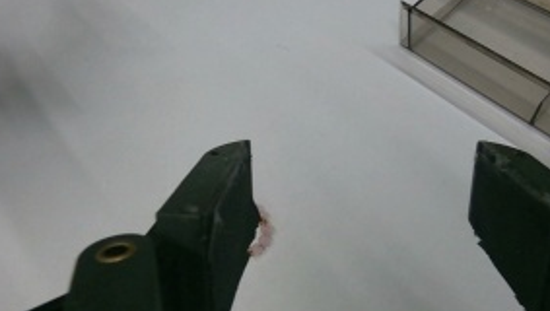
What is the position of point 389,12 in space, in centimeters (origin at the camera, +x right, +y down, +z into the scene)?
(6.6, -8.2, 23.4)

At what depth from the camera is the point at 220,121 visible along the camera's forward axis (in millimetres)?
223

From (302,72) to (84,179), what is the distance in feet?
0.404

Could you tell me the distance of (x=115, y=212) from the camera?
0.210 metres

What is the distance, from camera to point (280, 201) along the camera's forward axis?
192 millimetres

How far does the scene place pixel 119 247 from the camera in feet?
0.220

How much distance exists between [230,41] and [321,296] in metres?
0.155

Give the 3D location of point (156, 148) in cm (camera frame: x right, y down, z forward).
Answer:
(-5.9, -0.4, 22.4)

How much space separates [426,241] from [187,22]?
194 millimetres

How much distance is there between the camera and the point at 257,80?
0.231 metres

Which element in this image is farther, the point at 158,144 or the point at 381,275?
the point at 158,144

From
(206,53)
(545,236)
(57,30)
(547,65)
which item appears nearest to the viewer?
(545,236)

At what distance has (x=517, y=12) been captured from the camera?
0.213m

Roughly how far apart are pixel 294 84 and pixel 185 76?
0.064 meters

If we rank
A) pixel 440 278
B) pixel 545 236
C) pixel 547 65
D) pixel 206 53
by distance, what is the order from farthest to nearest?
pixel 206 53 > pixel 547 65 > pixel 440 278 > pixel 545 236

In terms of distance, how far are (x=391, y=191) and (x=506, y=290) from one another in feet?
0.193

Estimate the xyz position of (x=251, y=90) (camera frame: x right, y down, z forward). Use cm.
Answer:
(-1.2, -3.5, 22.9)

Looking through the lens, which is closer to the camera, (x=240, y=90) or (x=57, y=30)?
(x=240, y=90)

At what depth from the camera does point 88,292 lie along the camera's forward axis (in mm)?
58

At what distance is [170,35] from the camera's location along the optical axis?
26.6 cm

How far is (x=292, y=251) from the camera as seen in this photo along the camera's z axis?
179 millimetres

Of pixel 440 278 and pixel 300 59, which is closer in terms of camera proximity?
pixel 440 278

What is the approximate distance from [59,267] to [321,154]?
0.128 meters
